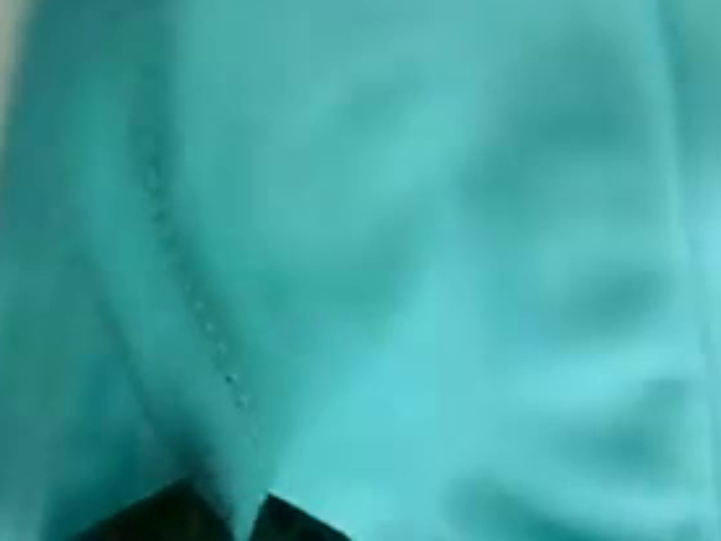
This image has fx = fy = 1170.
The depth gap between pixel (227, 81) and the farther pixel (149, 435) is 2.3cm.
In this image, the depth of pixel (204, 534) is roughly 12.3cm.
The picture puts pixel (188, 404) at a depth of 14.6cm.
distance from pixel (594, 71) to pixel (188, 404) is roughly 6.3cm
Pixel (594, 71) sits 12.3cm from the camera.
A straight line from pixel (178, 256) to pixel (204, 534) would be 3.3cm long.
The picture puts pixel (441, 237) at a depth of 13.4cm.
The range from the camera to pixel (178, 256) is 13.7cm.
